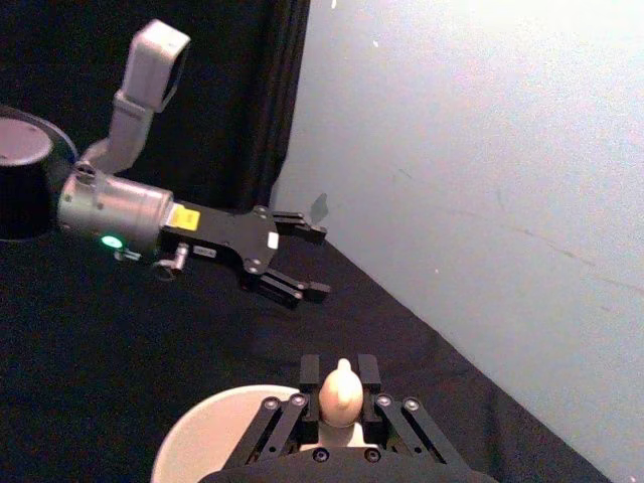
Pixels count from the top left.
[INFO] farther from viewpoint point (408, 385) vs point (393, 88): Point (393, 88)
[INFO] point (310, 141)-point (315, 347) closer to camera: Point (315, 347)
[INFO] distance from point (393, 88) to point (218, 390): 0.530 meters
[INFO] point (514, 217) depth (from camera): 0.464 meters
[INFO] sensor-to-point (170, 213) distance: 0.334 meters
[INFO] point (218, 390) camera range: 0.346 meters
